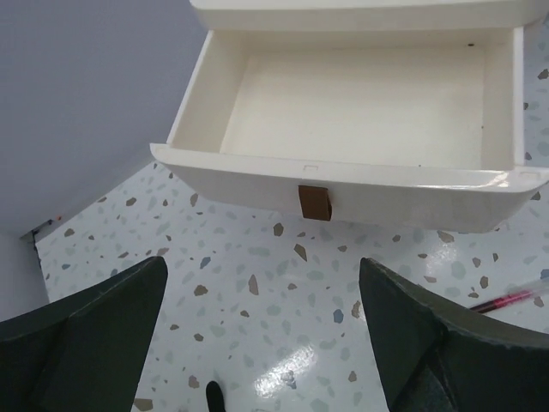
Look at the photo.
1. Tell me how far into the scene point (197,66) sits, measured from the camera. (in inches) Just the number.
11.1
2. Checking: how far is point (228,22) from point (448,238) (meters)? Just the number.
0.328
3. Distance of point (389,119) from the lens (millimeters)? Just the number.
285
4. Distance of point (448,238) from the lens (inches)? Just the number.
15.4
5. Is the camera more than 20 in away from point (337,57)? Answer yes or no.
no
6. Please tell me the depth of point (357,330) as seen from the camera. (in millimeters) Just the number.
375
